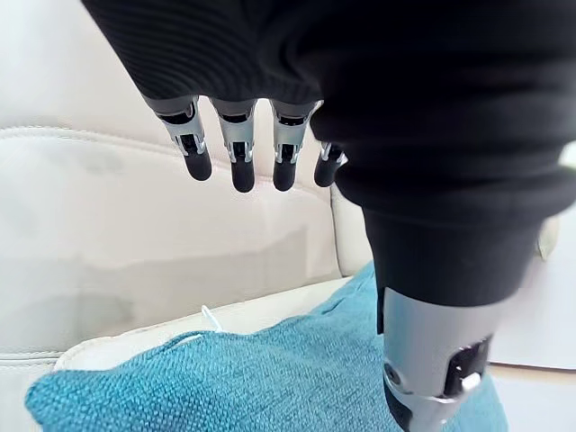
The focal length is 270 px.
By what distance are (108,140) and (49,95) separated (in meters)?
0.048

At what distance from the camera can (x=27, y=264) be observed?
0.639 ft

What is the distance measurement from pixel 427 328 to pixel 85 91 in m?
0.290

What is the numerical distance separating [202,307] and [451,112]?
0.968 feet

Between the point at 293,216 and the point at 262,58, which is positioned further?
the point at 293,216

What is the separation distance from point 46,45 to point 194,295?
0.241 metres

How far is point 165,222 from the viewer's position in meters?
0.265

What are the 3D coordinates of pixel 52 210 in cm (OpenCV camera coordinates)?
(-18.2, -1.1, 20.4)

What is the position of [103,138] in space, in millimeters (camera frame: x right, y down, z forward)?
(-163, -73, 231)

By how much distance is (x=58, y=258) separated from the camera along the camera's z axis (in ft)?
0.671

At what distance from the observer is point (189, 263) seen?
0.282 metres

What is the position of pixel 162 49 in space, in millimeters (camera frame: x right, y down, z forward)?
(-32, -42, 66)

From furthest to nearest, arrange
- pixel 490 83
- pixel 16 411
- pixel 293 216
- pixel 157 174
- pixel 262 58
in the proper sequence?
1. pixel 293 216
2. pixel 157 174
3. pixel 16 411
4. pixel 262 58
5. pixel 490 83

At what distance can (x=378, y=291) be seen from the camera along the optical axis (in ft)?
0.237

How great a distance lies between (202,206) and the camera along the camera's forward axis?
0.979 ft

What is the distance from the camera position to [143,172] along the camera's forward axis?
0.831 ft

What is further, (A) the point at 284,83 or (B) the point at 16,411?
(B) the point at 16,411

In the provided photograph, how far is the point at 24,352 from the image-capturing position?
189 millimetres

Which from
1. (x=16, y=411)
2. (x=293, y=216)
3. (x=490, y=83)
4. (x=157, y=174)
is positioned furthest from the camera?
(x=293, y=216)

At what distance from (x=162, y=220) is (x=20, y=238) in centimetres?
9.9

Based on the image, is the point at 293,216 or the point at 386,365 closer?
the point at 386,365

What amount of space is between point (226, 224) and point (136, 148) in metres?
0.120

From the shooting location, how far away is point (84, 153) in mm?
221
